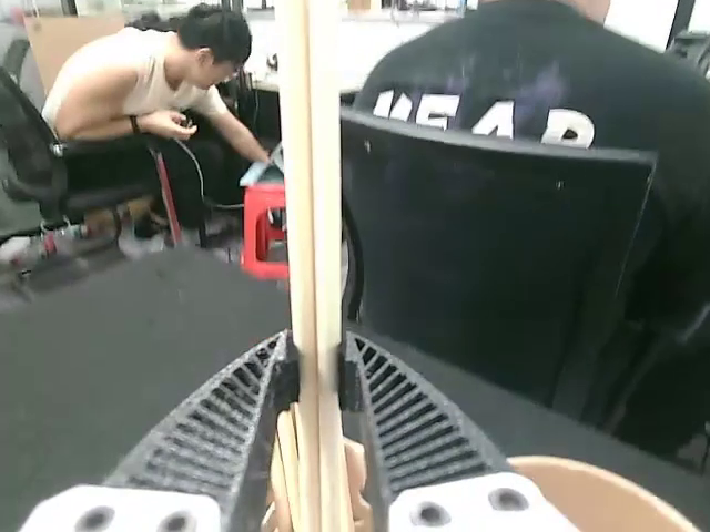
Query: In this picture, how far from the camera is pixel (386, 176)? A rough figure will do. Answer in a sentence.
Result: Seen from the camera, pixel (386, 176) lies at a depth of 50 cm.
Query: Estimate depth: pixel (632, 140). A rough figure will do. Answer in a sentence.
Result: The range from the camera to pixel (632, 140) is 44 cm.
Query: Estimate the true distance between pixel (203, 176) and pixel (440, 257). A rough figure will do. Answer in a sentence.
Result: Measured point to point, pixel (203, 176) and pixel (440, 257) are 147 cm apart.
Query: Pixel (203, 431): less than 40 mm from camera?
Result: no
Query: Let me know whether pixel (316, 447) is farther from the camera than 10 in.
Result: no
